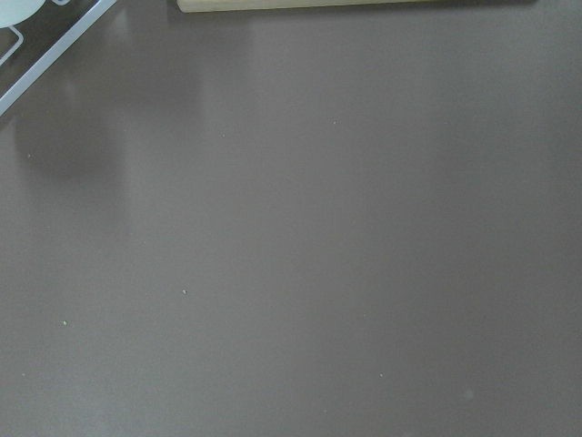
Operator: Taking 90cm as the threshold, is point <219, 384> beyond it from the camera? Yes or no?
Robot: no
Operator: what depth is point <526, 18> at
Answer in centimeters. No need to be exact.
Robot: 38cm
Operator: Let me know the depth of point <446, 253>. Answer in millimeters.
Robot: 374mm
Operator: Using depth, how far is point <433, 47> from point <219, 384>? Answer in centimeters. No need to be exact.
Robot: 35cm
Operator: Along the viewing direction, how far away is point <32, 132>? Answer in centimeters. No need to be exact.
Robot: 38cm
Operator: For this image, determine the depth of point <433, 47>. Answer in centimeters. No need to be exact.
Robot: 38cm
